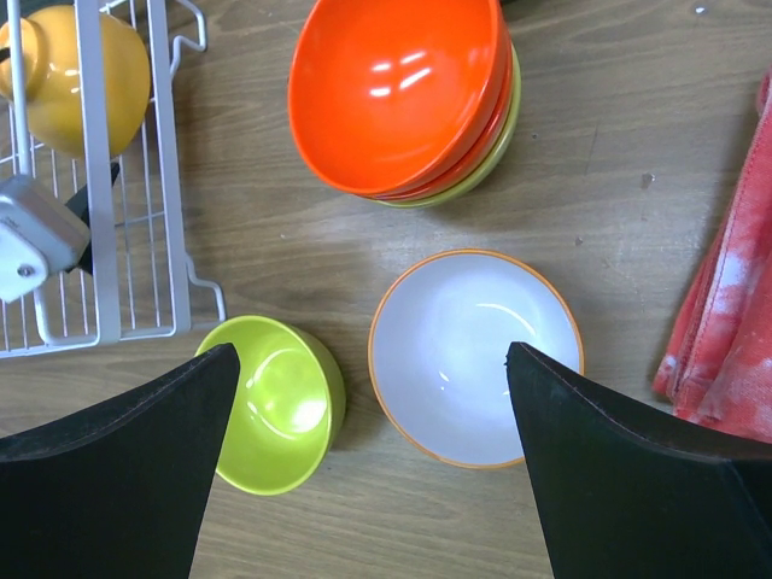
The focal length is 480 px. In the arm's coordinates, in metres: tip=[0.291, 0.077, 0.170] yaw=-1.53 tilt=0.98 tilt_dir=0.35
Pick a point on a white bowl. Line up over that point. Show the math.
White bowl: at (449, 320)
Going straight down, the gripper lands at: (480, 333)
Error right in the image ≈ -0.018 m
Error up in the image ≈ 0.008 m
Image right, in the arm's axes = (cos(yaw), sin(yaw)) = (cos(-1.53), sin(-1.53)) = (0.041, -0.999)
Image up, in the arm's axes = (-sin(yaw), cos(yaw)) = (0.999, 0.041)
Move = error right × image right + error up × image up = -0.018 × (0.041, -0.999) + 0.008 × (0.999, 0.041) = (0.007, 0.018) m
Goal = tip + move = (0.291, 0.077) + (0.007, 0.018) = (0.298, 0.095) m
Length of the move = √(0.007² + 0.018²) = 0.019 m
Lined up before moving (within 0.02 m)? 0.019 < 0.02, so yes
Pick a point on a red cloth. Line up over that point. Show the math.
Red cloth: at (714, 374)
Going straight down, the gripper lands at: (480, 333)
Error right in the image ≈ 0.113 m
Error up in the image ≈ -0.017 m
Image right, in the arm's axes = (cos(yaw), sin(yaw)) = (cos(-1.53), sin(-1.53)) = (0.041, -0.999)
Image up, in the arm's axes = (-sin(yaw), cos(yaw)) = (0.999, 0.041)
Move = error right × image right + error up × image up = 0.113 × (0.041, -0.999) + (-0.017) × (0.999, 0.041) = (-0.012, -0.114) m
Goal = tip + move = (0.291, 0.077) + (-0.012, -0.114) = (0.279, -0.037) m
Length of the move = √((-0.012)² + (-0.114)²) = 0.115 m
Lined up before moving (within 0.02 m)? 0.115 ≥ 0.02, so no
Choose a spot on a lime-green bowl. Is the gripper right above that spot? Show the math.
Lime-green bowl: at (287, 410)
Going straight down, the gripper lands at: (480, 333)
Error right in the image ≈ -0.142 m
Error up in the image ≈ -0.058 m
Image right, in the arm's axes = (cos(yaw), sin(yaw)) = (cos(-1.53), sin(-1.53)) = (0.041, -0.999)
Image up, in the arm's axes = (-sin(yaw), cos(yaw)) = (0.999, 0.041)
Move = error right × image right + error up × image up = -0.142 × (0.041, -0.999) + (-0.058) × (0.999, 0.041) = (-0.064, 0.139) m
Goal = tip + move = (0.291, 0.077) + (-0.064, 0.139) = (0.227, 0.216) m
Length of the move = √((-0.064)² + 0.139²) = 0.153 m
Lined up (within 0.02 m)? 0.153 ≥ 0.02, so no
